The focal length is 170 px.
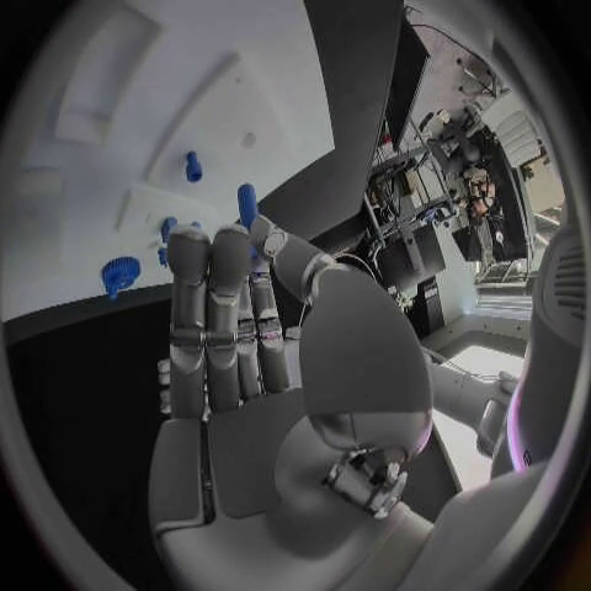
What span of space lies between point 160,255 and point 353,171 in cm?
33.9

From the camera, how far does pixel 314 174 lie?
9.22 inches

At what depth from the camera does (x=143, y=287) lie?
0.270 m

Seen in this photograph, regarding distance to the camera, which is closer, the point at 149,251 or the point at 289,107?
the point at 289,107

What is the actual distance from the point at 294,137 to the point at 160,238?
0.639 feet

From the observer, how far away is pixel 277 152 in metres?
0.158

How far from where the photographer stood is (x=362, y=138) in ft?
0.604

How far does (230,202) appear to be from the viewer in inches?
7.98

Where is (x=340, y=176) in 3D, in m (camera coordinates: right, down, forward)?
(0.093, -0.175, 0.270)

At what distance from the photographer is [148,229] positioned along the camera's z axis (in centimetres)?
14.9

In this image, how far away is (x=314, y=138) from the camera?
0.526 ft

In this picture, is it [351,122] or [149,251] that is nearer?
[351,122]

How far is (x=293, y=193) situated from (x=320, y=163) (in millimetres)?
69

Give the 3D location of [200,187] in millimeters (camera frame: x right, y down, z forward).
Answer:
(-95, -91, 147)

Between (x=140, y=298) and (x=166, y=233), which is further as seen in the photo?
(x=140, y=298)

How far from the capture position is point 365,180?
0.318 meters

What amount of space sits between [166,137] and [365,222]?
4.489ft
